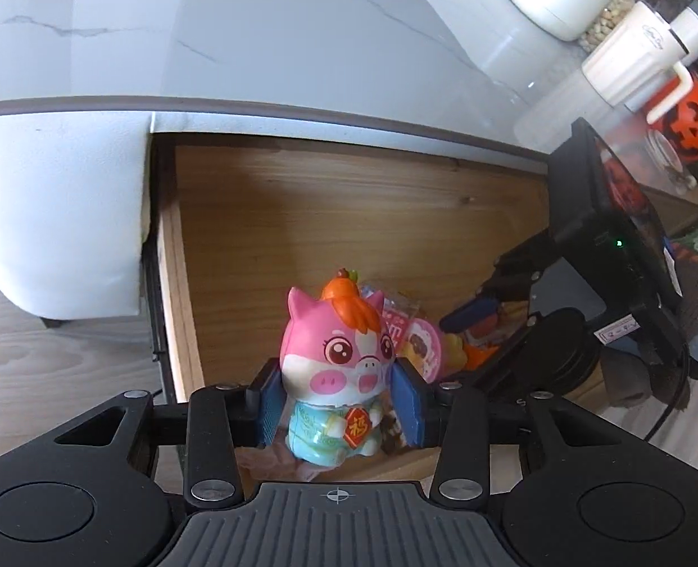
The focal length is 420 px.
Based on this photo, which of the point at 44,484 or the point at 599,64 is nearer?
the point at 44,484

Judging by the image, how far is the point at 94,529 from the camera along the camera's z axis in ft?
0.14

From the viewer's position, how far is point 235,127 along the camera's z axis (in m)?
0.14

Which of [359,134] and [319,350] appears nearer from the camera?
[319,350]

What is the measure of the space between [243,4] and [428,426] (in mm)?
199

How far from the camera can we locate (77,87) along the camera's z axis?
0.11 metres

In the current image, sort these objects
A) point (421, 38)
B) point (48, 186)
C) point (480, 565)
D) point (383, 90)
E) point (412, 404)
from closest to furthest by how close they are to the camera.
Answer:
point (480, 565) → point (412, 404) → point (48, 186) → point (383, 90) → point (421, 38)

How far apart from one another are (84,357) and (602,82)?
69.7 cm

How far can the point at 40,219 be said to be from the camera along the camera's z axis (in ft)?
0.51

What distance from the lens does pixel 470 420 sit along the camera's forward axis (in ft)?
0.28

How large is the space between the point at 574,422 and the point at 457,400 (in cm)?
2.8

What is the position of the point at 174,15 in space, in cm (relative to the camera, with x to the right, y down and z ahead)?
(-7.6, -11.7, 14.5)

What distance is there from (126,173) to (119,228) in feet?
0.15

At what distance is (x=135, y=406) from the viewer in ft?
0.26

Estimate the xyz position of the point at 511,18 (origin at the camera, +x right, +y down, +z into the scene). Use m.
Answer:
(0.185, -0.292, 0.375)

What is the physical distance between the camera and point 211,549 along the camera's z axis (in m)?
0.04

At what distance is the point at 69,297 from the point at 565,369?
0.31 m

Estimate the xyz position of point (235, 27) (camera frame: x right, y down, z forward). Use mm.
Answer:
(-50, -115, 158)

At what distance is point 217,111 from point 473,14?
0.30 metres

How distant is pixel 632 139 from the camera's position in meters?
0.40

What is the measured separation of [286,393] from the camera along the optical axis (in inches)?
5.04

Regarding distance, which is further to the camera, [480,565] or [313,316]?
[313,316]

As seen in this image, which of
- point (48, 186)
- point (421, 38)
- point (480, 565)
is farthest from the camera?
point (421, 38)
